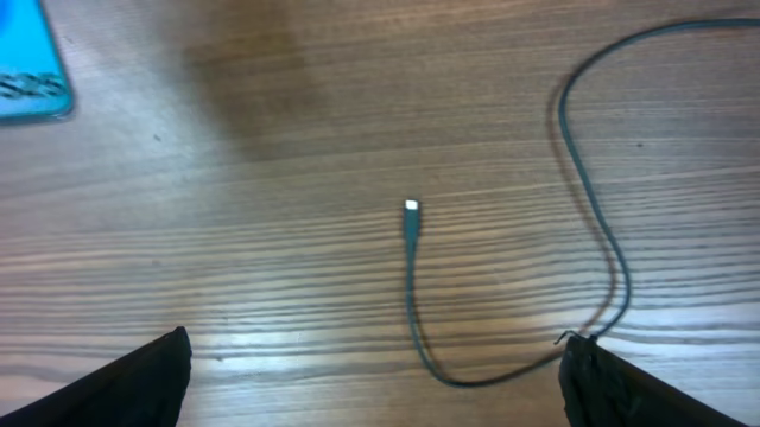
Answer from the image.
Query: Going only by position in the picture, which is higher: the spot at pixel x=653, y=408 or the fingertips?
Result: In the picture, the fingertips appear higher than the spot at pixel x=653, y=408.
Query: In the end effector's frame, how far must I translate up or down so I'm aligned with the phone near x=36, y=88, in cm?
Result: You'd move 5.4cm up.
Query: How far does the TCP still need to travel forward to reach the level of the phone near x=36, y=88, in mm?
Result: The phone near x=36, y=88 is 77mm ahead.
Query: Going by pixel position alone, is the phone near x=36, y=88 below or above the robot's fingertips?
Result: In the photo, the phone near x=36, y=88 is above the robot's fingertips.
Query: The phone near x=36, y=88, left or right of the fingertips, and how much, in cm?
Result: Roughly 12.8cm left for the phone near x=36, y=88.
